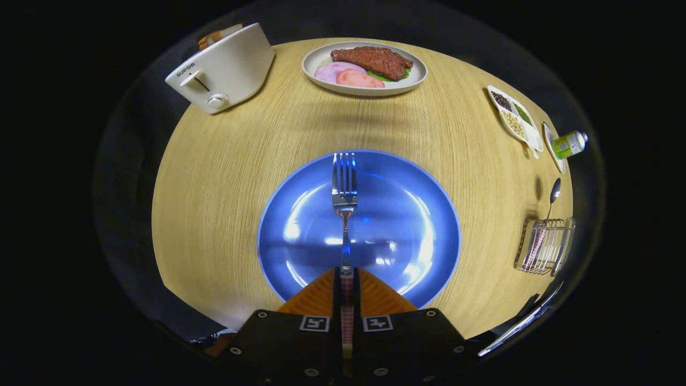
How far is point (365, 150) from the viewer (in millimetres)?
163

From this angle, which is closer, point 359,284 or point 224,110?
point 359,284

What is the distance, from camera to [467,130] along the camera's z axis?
197 mm

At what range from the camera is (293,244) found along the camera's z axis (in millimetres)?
180

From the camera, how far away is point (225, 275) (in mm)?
190

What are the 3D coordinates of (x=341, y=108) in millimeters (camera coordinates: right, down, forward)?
(-9, -143, 209)

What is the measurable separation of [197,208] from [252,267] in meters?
0.143

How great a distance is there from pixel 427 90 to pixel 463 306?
15.19 inches

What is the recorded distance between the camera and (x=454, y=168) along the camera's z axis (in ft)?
0.628

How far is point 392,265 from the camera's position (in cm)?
17.6

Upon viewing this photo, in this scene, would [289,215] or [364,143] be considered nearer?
[289,215]

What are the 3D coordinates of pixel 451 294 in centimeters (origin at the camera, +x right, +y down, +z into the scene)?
(13.8, 14.4, 17.1)

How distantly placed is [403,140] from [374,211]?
0.109 meters

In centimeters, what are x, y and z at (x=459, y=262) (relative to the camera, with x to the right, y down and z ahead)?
(14.1, 9.0, 17.6)

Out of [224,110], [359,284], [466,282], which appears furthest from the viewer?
[224,110]

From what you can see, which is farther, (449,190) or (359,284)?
(449,190)

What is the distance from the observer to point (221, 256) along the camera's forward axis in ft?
0.633

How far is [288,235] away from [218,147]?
0.199 m

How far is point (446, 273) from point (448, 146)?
17.8 cm

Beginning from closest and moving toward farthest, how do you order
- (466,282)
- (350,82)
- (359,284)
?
(359,284) < (466,282) < (350,82)

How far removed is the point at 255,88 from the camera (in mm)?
202

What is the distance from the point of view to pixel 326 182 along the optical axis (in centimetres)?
18.3

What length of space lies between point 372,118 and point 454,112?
137 millimetres
